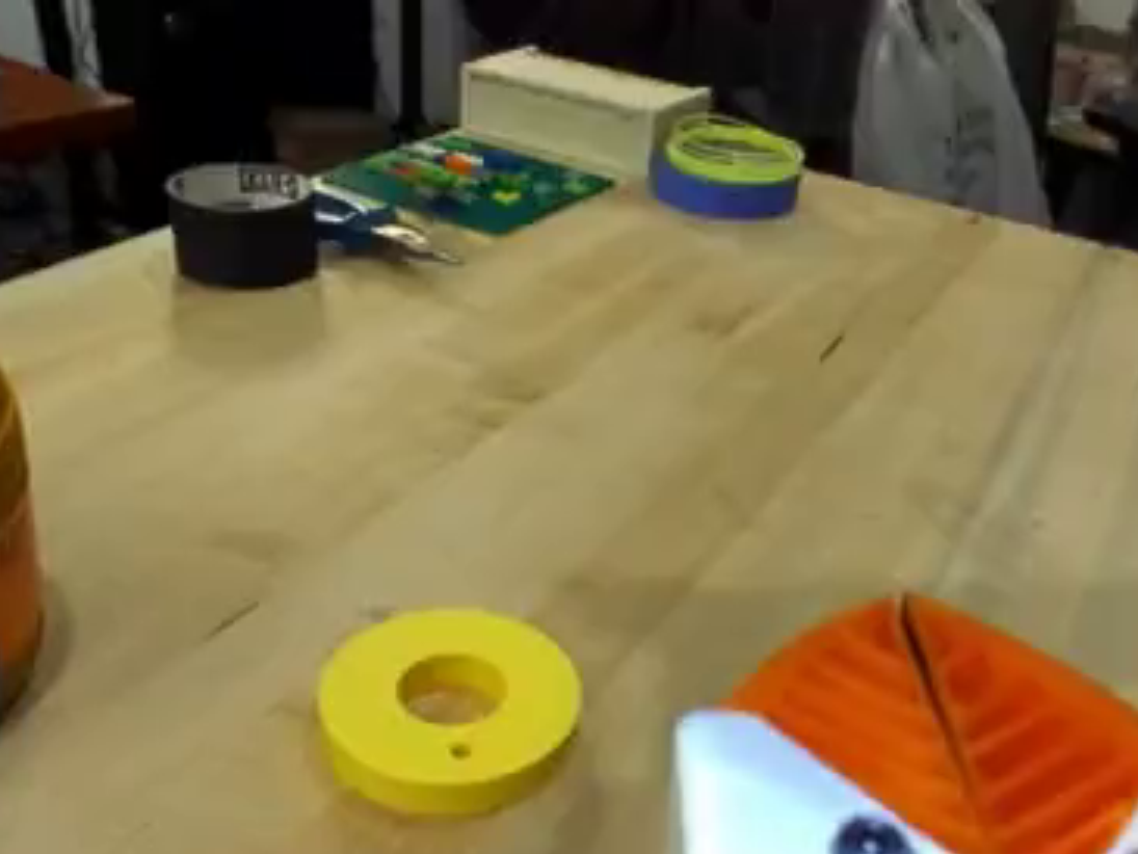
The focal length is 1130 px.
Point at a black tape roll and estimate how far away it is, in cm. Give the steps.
Position in the image: (241, 204)
Opposite edges: (173, 227), (313, 227)
Span in the image = 313 - 173 = 140 px
Actual span ~ 8.0 cm
Distance = focal length * actual span / span in the image = 1130 * 8.0 / 140 = 64.6 cm
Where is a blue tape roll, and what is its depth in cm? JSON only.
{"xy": [718, 201], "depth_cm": 85.9}
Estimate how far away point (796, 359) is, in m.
0.671
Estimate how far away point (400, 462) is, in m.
0.535
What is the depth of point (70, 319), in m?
0.622
